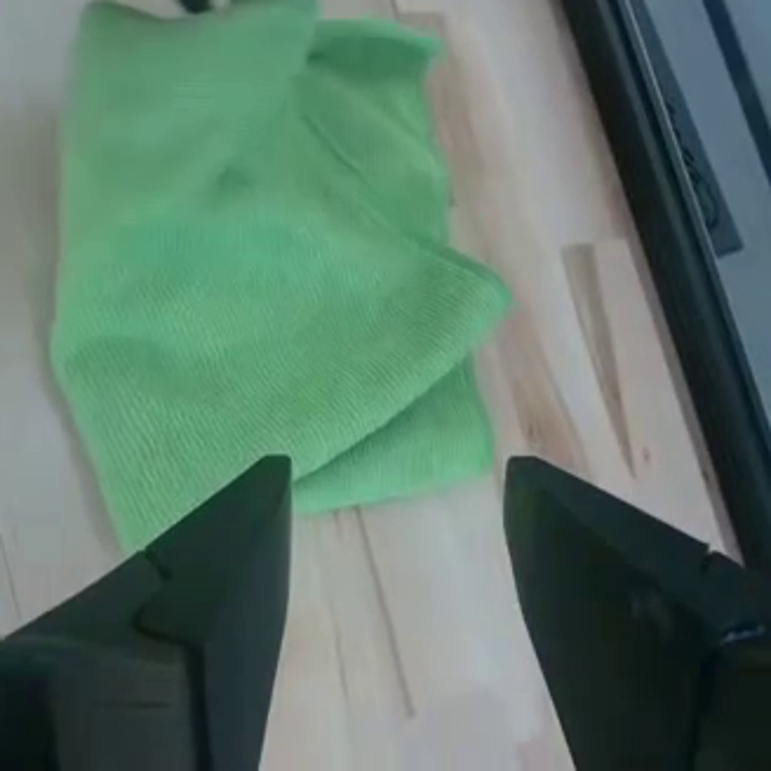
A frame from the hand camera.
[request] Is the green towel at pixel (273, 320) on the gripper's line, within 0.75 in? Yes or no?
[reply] No
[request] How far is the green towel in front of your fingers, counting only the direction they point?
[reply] Roughly 6.1 in
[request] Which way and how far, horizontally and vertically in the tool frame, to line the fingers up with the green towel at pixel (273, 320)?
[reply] Left: 1.2 in, down: 1.0 in
